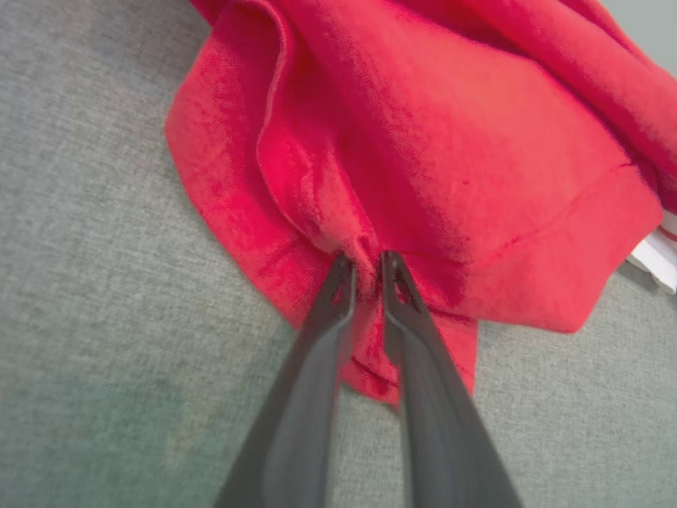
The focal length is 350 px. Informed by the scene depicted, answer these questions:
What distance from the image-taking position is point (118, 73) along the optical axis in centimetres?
9.7

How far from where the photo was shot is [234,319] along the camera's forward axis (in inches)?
3.82

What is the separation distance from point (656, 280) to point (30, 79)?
0.268 meters

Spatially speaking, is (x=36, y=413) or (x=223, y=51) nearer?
(x=36, y=413)

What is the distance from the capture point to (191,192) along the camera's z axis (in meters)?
0.099

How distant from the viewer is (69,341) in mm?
83

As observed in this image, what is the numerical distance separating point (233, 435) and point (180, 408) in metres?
0.016

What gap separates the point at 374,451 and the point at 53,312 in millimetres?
93

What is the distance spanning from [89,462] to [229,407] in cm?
3.2

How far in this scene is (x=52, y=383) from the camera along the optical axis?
0.081 metres

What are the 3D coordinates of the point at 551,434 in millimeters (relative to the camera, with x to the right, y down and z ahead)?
(86, 73, 134)

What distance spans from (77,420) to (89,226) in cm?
4.5

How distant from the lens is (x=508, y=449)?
0.125m

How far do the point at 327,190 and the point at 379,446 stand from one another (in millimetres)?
80

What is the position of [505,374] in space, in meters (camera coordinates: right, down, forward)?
(0.064, 0.046, 0.130)

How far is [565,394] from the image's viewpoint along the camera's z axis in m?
0.140

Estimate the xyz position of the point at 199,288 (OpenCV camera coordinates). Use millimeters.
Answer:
(-37, 9, 95)

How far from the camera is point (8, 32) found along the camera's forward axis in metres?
0.088

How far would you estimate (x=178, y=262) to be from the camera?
0.094 m
